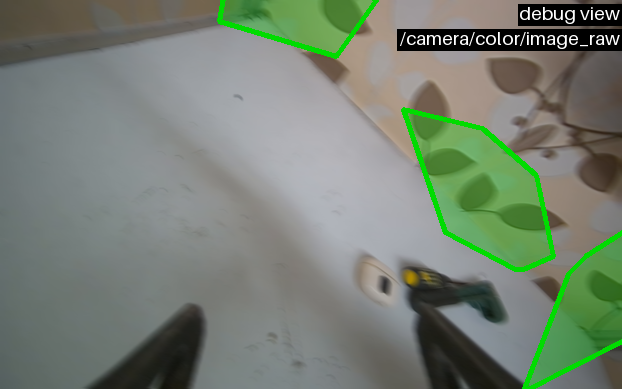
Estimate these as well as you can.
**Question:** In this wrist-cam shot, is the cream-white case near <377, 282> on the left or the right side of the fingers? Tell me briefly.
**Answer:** right

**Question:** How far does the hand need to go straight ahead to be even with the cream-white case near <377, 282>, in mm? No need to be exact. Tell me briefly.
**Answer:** Looks like 121 millimeters.

